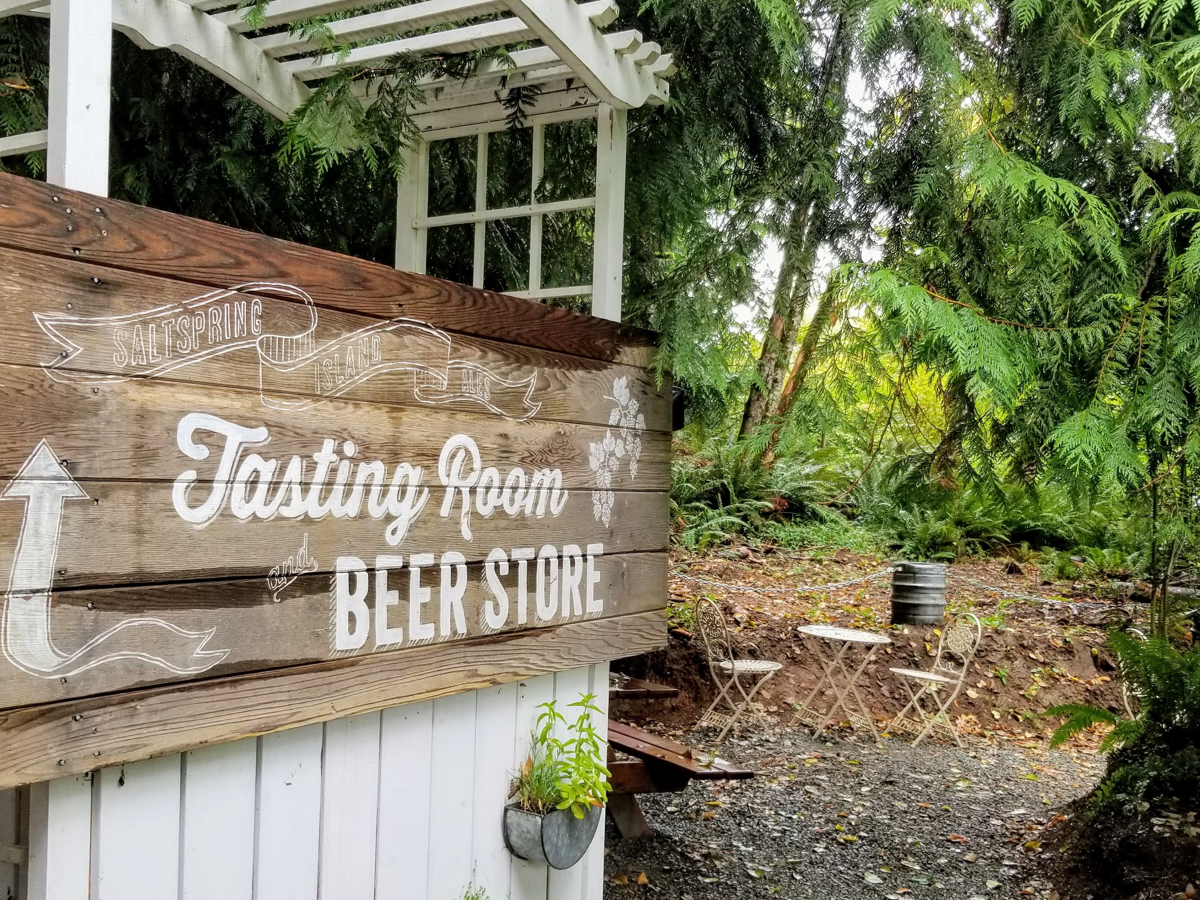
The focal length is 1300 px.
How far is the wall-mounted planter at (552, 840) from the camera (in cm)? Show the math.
Endpoints: (502, 819), (600, 822)
Actual size ≈ 21.0 cm
Size in pixels = √((600 - 502)² + (822 - 819)²) = 98 px
Distance = focal length · actual size / size in pixels = 1300 · 21.0 / 98 = 278.6 cm
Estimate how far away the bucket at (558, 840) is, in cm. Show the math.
Endpoints: (503, 818), (600, 822)
Actual size ≈ 21.1 cm
Size in pixels = √((600 - 503)² + (822 - 818)²) = 97 px
Distance = focal length · actual size / size in pixels = 1300 · 21.1 / 97 = 282.8 cm
